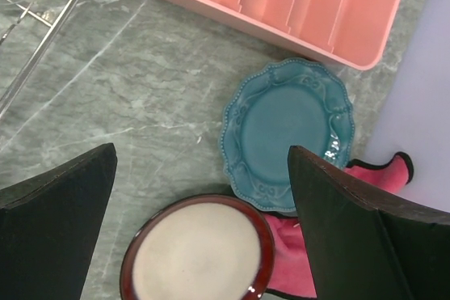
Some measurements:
Estimate the straight-line distance from the gripper tips to the pink-red cloth at 292,279.
384 millimeters
Estimate the straight-line distance from the gripper tips to the plate at 292,103.
302 millimeters
Estimate the straight-line distance from the gripper tips to the red bowl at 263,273.
360 millimeters
